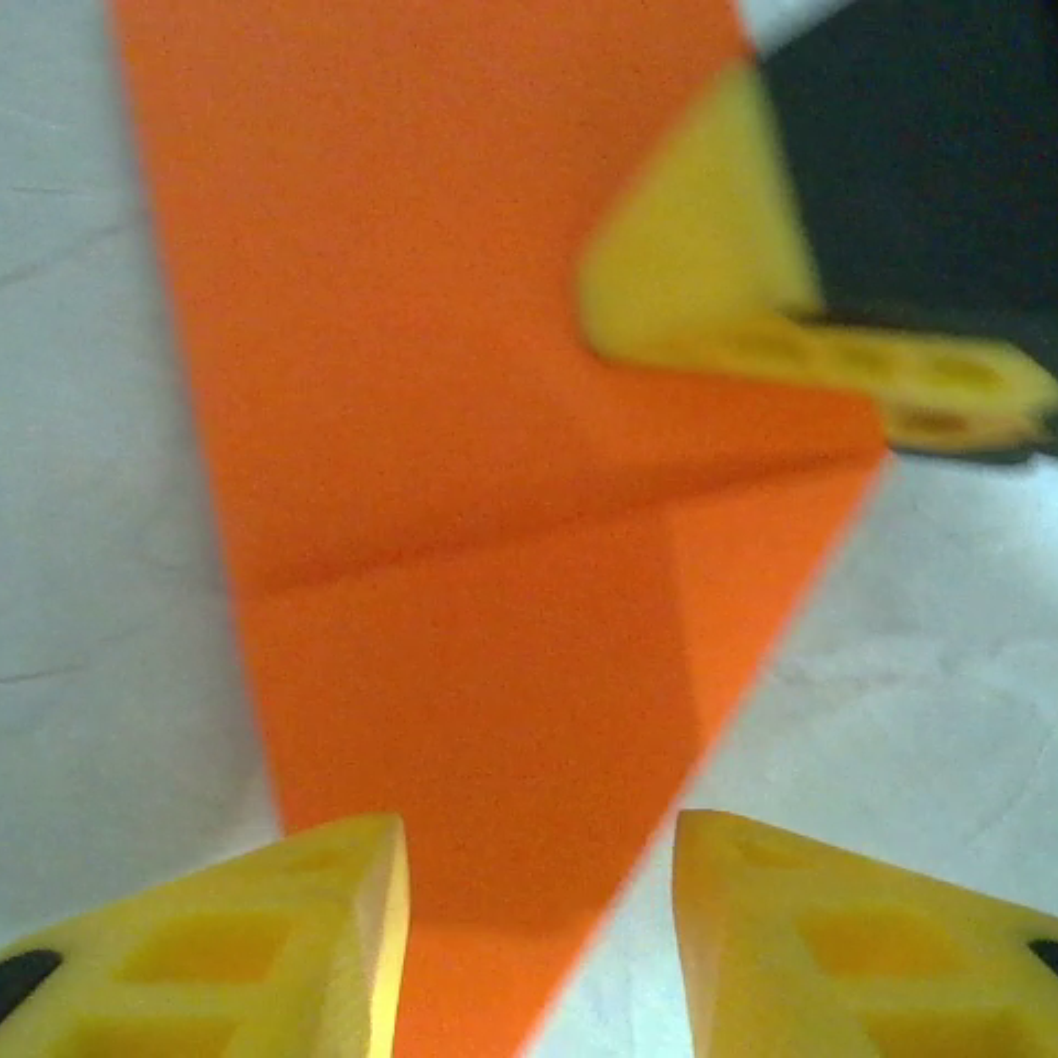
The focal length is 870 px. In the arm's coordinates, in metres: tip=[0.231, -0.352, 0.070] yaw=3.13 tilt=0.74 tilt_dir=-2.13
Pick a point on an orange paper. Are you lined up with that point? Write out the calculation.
Orange paper: pixel (523, 560)
Going straight down, the gripper lands at: (457, 823)
Error right in the picture ≈ 0.008 m
Error up in the picture ≈ 0.035 m
Picture right, in the arm's axes = (cos(yaw), sin(yaw)) = (cos(3.13), sin(3.13)) = (-1.000, 0.012)
Picture up, in the arm's axes = (-sin(yaw), cos(yaw)) = (-0.012, -1.000)
Move = error right × picture right + error up × picture up = 0.008 × (-1.000, 0.012) + 0.035 × (-0.012, -1.000) = (-0.008, -0.035) m
Target = tip + move = (0.231, -0.352) + (-0.008, -0.035) = (0.223, -0.387) m
Length of the move = √((-0.008)² + (-0.035)²) = 0.036 m
Lined up (within 0.02 m)? 0.036 ≥ 0.02, so no
